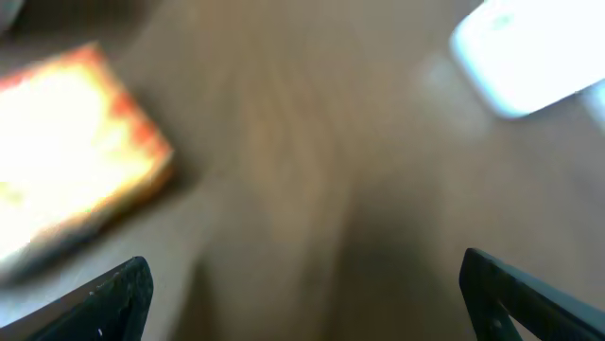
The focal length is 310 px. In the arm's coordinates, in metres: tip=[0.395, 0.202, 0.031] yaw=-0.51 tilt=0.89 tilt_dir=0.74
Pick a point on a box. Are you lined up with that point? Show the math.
Box: at (77, 142)
Where the gripper would land if it went straight down: (264, 286)
Offset right in the picture ≈ -0.072 m
Offset up in the picture ≈ 0.040 m
Picture right, in the arm's axes = (cos(yaw), sin(yaw)) = (cos(-0.51), sin(-0.51)) = (0.873, -0.488)
Picture up, in the arm's axes = (-sin(yaw), cos(yaw)) = (0.488, 0.873)
Move = offset right * picture right + offset up * picture up = -0.072 * (0.873, -0.488) + 0.040 * (0.488, 0.873) = (-0.043, 0.070) m
Goal = tip + move = (0.395, 0.202) + (-0.043, 0.070) = (0.352, 0.272) m
Length of the move = sqrt((-0.043)^2 + 0.070^2) = 0.082 m
Lined up (within 0.02 m)? 0.082 >= 0.02, so no
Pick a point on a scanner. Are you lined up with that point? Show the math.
Scanner: at (529, 57)
Where the gripper would land if it went straight down: (264, 286)
Offset right in the picture ≈ 0.167 m
Offset up in the picture ≈ 0.145 m
Picture right, in the arm's axes = (cos(yaw), sin(yaw)) = (cos(-0.51), sin(-0.51)) = (0.873, -0.488)
Picture up, in the arm's axes = (-sin(yaw), cos(yaw)) = (0.488, 0.873)
Move = offset right * picture right + offset up * picture up = 0.167 * (0.873, -0.488) + 0.145 * (0.488, 0.873) = (0.217, 0.045) m
Goal = tip + move = (0.395, 0.202) + (0.217, 0.045) = (0.612, 0.247) m
Length of the move = sqrt(0.217^2 + 0.045^2) = 0.222 m
Lined up (within 0.02 m)? 0.222 >= 0.02, so no
